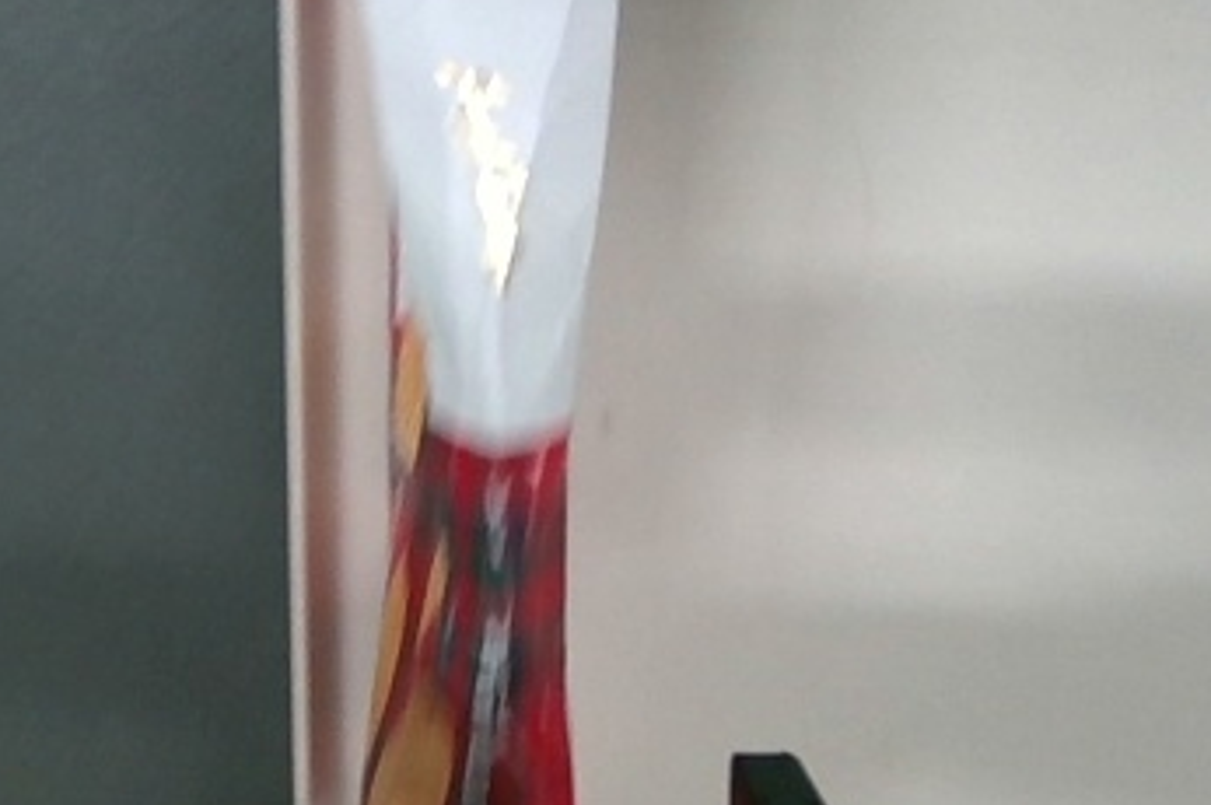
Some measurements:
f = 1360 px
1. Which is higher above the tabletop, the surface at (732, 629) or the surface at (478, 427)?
surface at (478, 427)
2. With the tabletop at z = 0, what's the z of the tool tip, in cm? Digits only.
15.1
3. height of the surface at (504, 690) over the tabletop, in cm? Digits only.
11.0
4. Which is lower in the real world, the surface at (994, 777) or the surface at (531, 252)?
surface at (994, 777)
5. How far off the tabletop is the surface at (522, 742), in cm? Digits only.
10.8
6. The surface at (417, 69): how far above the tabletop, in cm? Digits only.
10.6
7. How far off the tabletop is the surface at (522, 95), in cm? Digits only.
11.0
